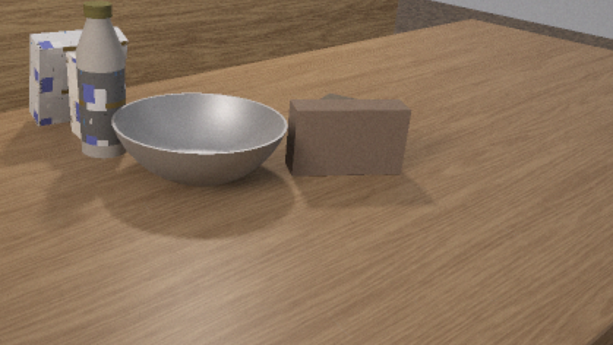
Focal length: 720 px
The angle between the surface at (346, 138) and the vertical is 0 deg.
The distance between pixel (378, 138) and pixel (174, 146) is 0.235 metres.
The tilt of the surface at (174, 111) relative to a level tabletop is 60 deg.
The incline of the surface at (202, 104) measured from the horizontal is 65 deg.
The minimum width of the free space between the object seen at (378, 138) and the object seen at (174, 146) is 0.006 metres.
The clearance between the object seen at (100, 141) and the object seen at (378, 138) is 0.187 metres.
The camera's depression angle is 23 deg.
